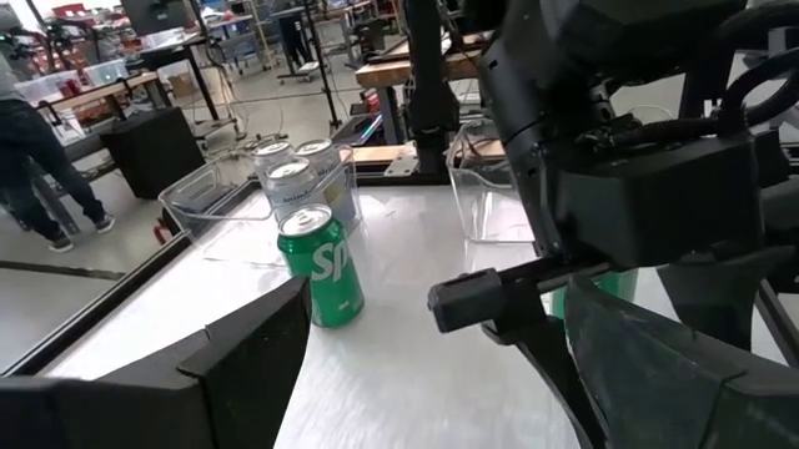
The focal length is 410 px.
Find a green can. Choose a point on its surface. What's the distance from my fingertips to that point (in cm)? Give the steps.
Where the fingertips would meet: pixel (440, 299), depth ≈ 11.0 cm
Green can: pixel (312, 241), depth ≈ 37.2 cm
Forward = object depth - fingertip depth = 37.2 - 11.0 = 26.2 cm
Right of the fingertips ≈ -9.3 cm
Down from the fingertips ≈ -0.7 cm
Total distance = sqrt(forward^2 + right^2 + down^2) = sqrt(26.2^2 + (-9.3)^2 + (-0.7)^2) = 27.8 cm
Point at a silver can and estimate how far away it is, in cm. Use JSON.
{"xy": [276, 151], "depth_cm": 56.6}
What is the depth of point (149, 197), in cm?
333.2
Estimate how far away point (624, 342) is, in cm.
7.9
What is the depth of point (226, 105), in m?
4.75
